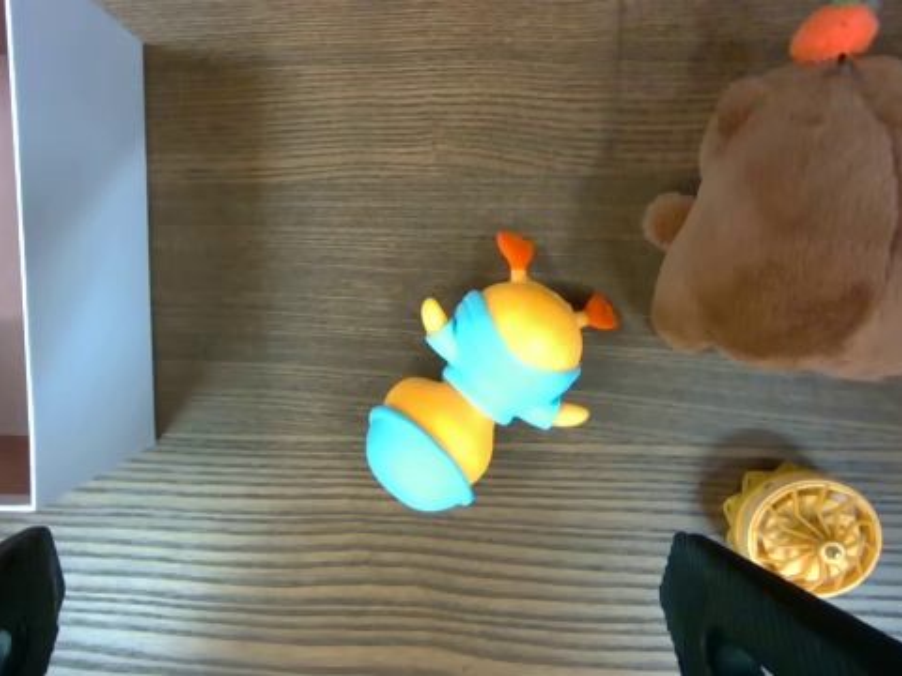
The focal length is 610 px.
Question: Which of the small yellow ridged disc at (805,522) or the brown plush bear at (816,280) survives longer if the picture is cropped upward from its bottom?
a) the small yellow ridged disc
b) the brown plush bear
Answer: b

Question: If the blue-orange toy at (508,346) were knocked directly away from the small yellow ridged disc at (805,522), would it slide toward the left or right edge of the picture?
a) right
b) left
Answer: b

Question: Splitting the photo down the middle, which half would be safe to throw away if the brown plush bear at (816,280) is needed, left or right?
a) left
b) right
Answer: a

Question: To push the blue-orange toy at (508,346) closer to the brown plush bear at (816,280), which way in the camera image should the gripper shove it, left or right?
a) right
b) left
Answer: a

